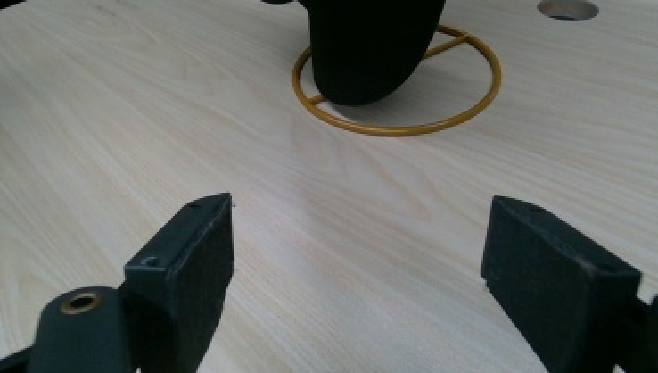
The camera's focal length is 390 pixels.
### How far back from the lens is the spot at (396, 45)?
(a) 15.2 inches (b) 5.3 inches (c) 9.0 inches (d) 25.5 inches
c

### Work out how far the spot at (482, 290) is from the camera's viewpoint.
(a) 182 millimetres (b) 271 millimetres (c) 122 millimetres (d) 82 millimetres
a

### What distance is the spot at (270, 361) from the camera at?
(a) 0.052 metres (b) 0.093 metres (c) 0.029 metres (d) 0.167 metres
d

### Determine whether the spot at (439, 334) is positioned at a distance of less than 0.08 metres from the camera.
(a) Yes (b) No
b

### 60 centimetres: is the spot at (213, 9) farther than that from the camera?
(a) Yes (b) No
b

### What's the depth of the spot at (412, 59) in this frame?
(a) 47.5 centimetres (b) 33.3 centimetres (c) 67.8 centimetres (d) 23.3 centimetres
d

